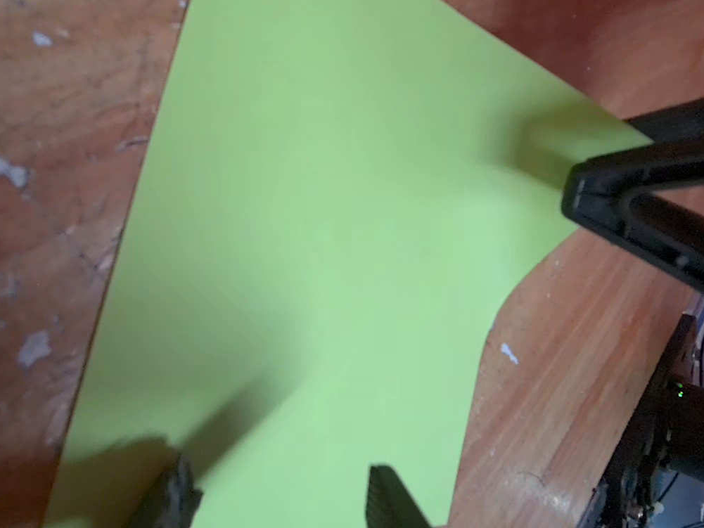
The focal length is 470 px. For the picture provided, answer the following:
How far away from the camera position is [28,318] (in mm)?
69

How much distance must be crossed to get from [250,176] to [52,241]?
0.135 feet

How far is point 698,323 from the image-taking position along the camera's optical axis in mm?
466

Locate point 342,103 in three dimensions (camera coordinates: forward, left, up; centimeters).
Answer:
(11.3, 0.3, 3.6)

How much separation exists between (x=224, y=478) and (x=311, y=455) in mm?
27

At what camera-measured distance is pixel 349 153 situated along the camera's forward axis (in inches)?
4.61

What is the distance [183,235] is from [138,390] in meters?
0.03

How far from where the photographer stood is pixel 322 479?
0.13 m

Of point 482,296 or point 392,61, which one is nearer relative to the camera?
point 392,61

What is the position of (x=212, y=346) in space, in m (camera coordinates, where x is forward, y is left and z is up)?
(0.097, 0.030, -0.016)

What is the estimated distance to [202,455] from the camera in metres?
0.10

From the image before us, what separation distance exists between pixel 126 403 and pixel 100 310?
18 mm

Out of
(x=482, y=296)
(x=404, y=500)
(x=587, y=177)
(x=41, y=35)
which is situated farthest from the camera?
(x=482, y=296)

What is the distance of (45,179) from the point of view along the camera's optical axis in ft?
0.22

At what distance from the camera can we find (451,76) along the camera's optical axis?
145 mm

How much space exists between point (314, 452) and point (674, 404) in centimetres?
38.5

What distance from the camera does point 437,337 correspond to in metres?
0.16

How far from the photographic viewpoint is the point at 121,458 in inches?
3.37

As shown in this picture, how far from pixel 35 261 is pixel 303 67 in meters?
0.07

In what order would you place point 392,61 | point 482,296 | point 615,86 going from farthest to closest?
point 615,86, point 482,296, point 392,61

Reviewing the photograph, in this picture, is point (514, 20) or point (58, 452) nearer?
point (58, 452)

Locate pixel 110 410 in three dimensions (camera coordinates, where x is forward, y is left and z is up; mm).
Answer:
(82, 44, -25)

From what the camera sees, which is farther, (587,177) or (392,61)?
(587,177)
